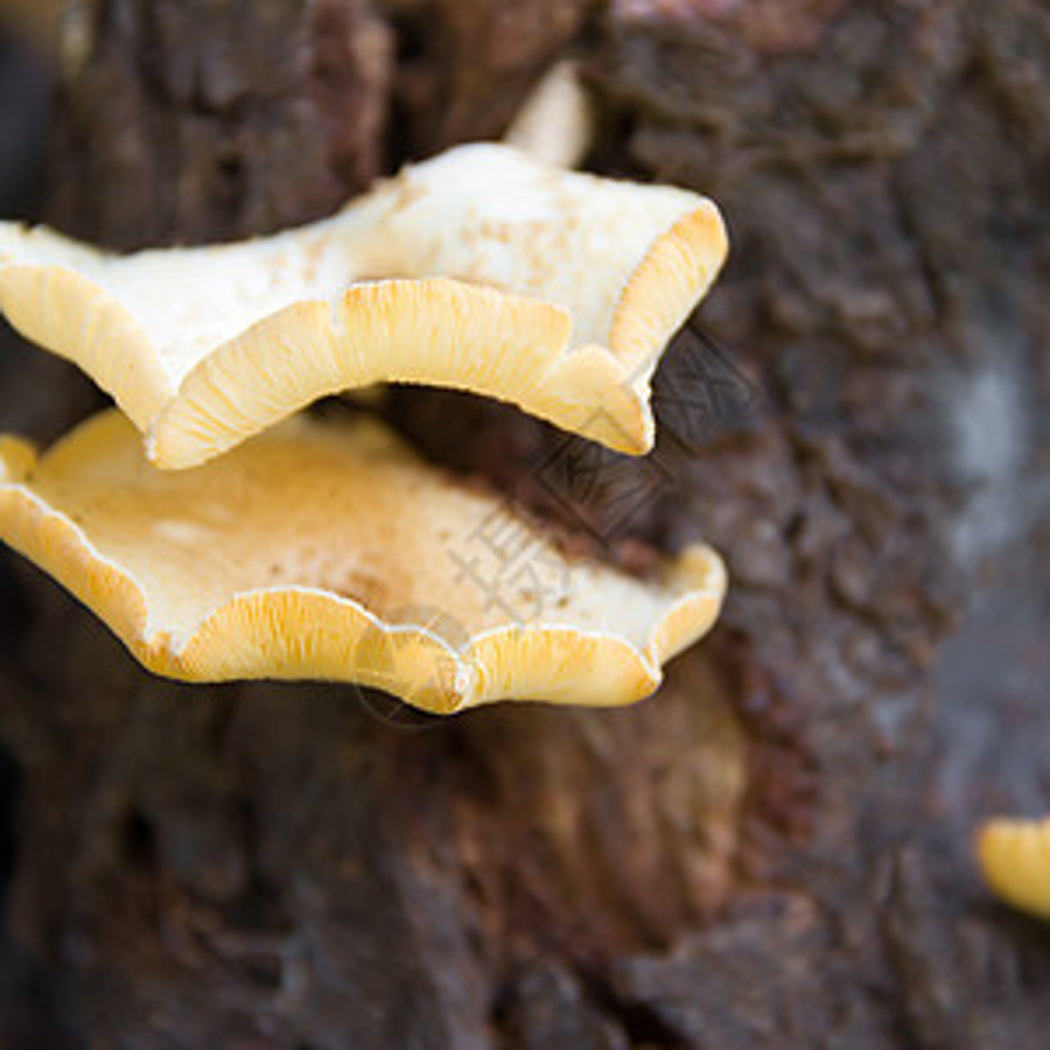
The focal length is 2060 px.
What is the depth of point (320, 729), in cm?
17.5
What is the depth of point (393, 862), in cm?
17.4
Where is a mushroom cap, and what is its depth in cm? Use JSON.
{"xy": [334, 572], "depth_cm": 15.2}
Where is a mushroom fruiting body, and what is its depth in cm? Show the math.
Location: (383, 306)
Opposite edges: (19, 327), (712, 278)
Apparent size = sqrt((712 - 19)**2 + (327 - 278)**2) = 695 px
Real size ~ 4.9 cm
Depth = focal length * real size / apparent size = 2060 * 4.9 / 695 = 14.5 cm
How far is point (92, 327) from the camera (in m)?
0.144
